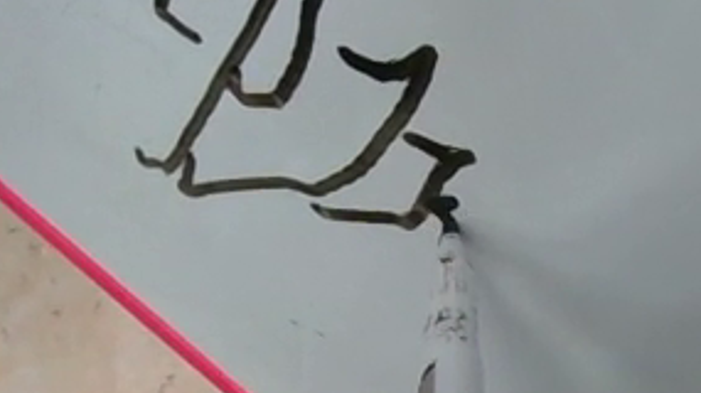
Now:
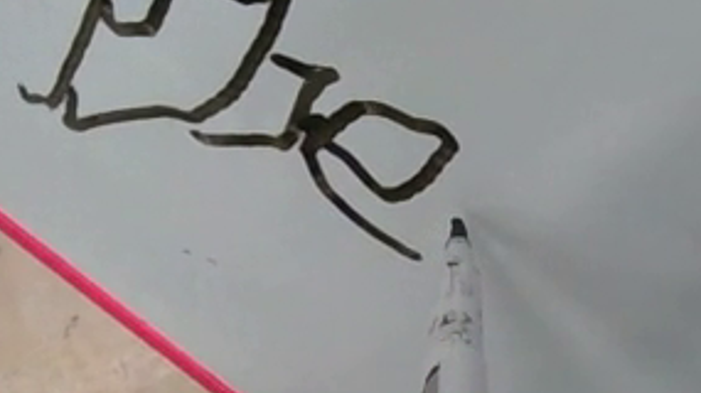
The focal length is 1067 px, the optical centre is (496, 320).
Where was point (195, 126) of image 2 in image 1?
[316, 199]
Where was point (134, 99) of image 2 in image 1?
[253, 168]
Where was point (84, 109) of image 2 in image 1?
[201, 175]
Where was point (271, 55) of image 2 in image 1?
[404, 133]
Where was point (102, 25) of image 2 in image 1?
[228, 94]
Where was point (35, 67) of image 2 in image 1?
[155, 131]
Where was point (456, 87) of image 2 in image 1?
[601, 178]
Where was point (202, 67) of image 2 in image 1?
[328, 141]
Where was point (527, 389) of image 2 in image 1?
out of view
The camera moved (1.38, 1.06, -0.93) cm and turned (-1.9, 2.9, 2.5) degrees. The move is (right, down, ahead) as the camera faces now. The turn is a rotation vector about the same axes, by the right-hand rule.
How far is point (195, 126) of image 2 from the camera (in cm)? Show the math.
Same point in image 1: (316, 199)
Lens distortion: small
Without the rotation = (316, 199) rotated by (1.9, -2.9, -2.5) degrees = (253, 171)
Shift in x = 253 - 195 = 58 px
Pixels from centre = 253 - 496 = -243 px
Depth = (focal length × move right - pixels from centre × move ahead) / shift = (1067 × 1.38 - (-243) × (-0.93)) / 58 = (1472.46 - 225.99) / 58 = 1246.47 / 58 = 21.5 cm
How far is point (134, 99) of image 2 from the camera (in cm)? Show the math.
Same point in image 1: (253, 168)
Lens distortion: small
Without the rotation = (253, 168) rotated by (1.9, -2.9, -2.5) degrees = (187, 142)
Shift in x = 187 - 134 = 53 px
Pixels from centre = 187 - 496 = -309 px
Depth = (focal length × move right - pixels from centre × move ahead) / shift = (1067 × 1.38 - (-309) × (-0.93)) / 53 = (1472.46 - 287.37) / 53 = 1185.09 / 53 = 22.4 cm
